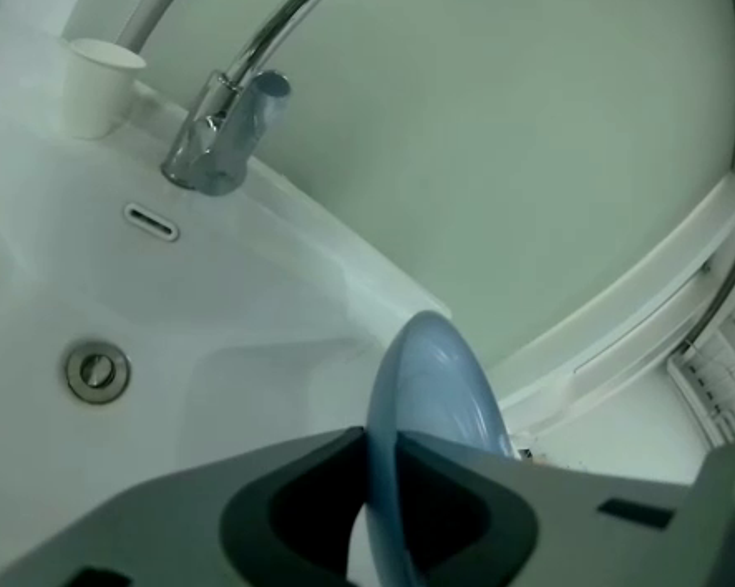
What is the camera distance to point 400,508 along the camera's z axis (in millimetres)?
80

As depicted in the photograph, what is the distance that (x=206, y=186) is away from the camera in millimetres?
170

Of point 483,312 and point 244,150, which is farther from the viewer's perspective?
point 483,312

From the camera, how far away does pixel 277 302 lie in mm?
282

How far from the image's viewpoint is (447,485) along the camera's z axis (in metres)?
0.060

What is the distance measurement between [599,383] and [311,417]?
2.217m

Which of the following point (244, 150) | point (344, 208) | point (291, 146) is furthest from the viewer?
point (344, 208)

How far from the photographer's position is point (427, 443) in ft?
0.279

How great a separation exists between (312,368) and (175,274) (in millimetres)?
204

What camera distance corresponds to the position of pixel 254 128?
0.492ft

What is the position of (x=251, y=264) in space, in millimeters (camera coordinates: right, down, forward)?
(-122, -31, 250)

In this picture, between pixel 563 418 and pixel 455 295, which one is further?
pixel 563 418

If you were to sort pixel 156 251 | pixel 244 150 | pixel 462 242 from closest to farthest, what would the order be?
pixel 244 150 → pixel 156 251 → pixel 462 242

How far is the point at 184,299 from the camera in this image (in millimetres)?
227

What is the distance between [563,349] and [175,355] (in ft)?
4.402

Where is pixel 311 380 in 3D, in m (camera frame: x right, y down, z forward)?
(-0.077, 0.118, 0.324)

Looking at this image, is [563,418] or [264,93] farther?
[563,418]

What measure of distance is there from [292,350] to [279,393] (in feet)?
0.190

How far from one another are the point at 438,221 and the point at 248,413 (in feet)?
1.665

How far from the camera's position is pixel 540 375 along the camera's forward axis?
0.990 m

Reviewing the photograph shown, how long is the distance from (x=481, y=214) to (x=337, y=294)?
411mm

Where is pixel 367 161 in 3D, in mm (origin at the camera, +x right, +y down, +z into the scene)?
(-1, -240, 427)

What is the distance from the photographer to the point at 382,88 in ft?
1.137
